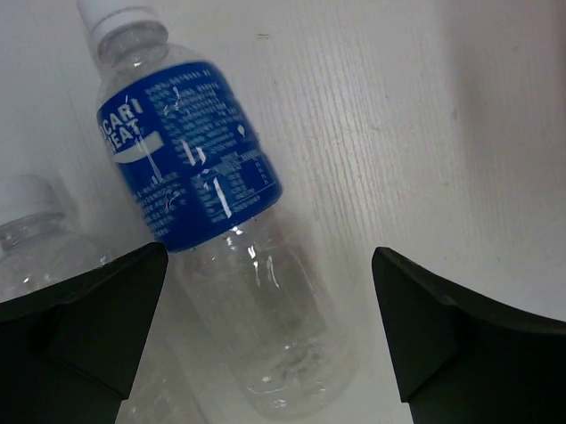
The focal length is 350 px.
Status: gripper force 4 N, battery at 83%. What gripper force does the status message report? The reported gripper force is 4 N.
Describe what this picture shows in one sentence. A clear bottle with a blue label rests on a pale surface beside another clear bottle, with two black gripper fingers in the foreground.
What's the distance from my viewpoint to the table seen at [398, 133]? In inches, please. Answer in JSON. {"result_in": 8.3}
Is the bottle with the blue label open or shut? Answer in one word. Shut
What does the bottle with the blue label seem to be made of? Clear plastic
